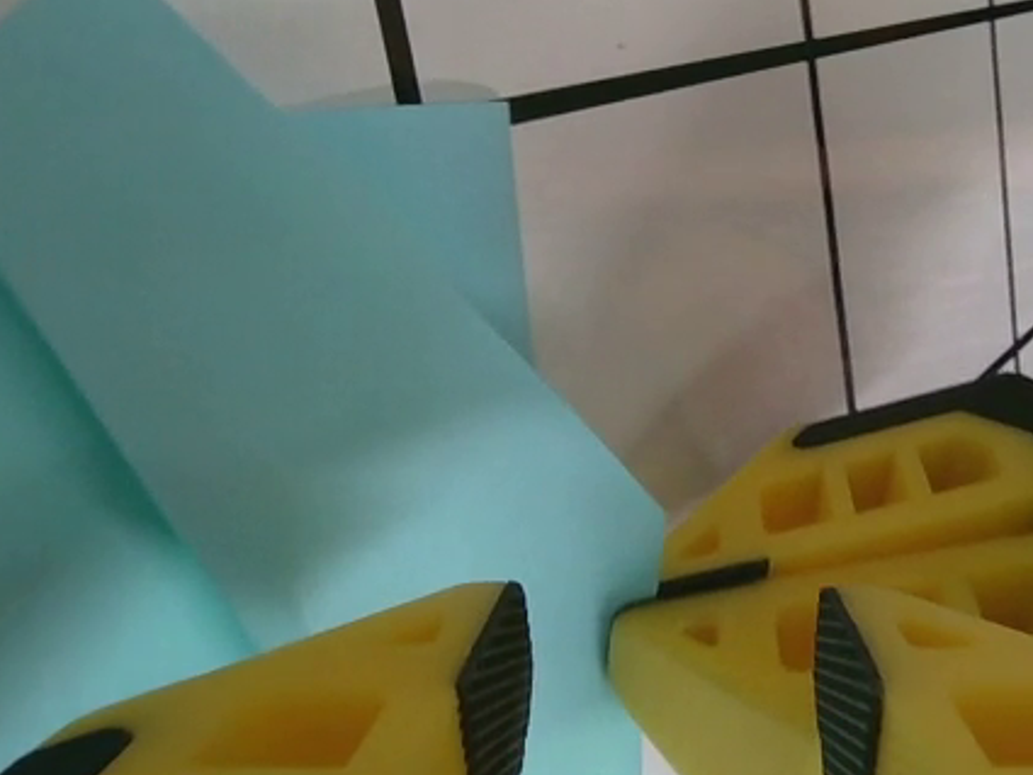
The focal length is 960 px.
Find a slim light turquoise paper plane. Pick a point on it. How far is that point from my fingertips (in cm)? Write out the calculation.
Where the fingertips would meet: pixel (673, 627), depth ≈ 9.4 cm
Slim light turquoise paper plane: pixel (178, 321), depth ≈ 10.1 cm
Ahead = object depth - fingertip depth = 10.1 - 9.4 = 0.7 cm
Right of the fingertips ≈ -5.2 cm
Down from the fingertips ≈ -3.0 cm
Total distance = √(ahead² + right² + down²) = √(0.7² + (-5.2)² + (-3.0)²) = 6.0 cm
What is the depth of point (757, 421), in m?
0.187
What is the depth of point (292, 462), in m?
0.110
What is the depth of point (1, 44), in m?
0.089
